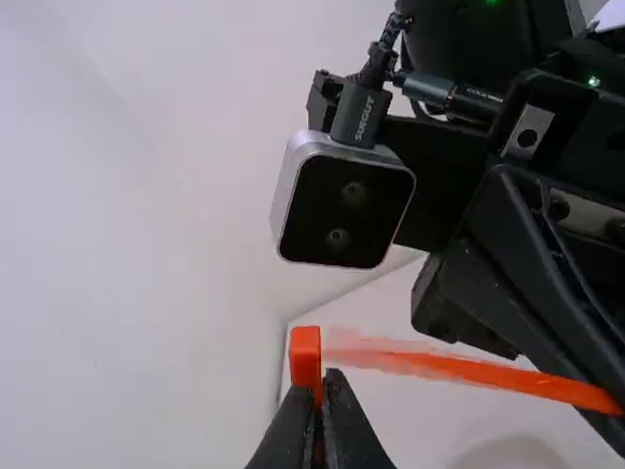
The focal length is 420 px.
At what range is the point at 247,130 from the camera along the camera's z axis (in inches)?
33.82

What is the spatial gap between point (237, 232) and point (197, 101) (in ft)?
0.94

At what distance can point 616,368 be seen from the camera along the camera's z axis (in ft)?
0.27

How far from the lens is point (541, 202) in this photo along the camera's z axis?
0.375 ft

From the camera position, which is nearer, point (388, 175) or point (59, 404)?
point (388, 175)

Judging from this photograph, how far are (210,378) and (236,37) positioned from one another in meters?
0.61

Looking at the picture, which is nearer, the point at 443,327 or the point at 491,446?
the point at 443,327

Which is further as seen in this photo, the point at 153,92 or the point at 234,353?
the point at 153,92

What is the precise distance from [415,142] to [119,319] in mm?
518

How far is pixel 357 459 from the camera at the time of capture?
58 mm

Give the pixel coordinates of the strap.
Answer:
[470, 374]

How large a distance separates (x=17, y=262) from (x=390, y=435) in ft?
1.71

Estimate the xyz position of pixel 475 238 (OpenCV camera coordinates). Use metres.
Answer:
(0.051, 0.001, 0.132)

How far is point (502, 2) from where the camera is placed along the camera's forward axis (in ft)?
0.59

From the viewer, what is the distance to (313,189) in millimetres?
126

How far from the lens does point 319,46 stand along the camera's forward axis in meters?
0.80

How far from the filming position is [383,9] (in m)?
0.77

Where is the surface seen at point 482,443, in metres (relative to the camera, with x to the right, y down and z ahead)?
(0.195, 0.240, 0.474)
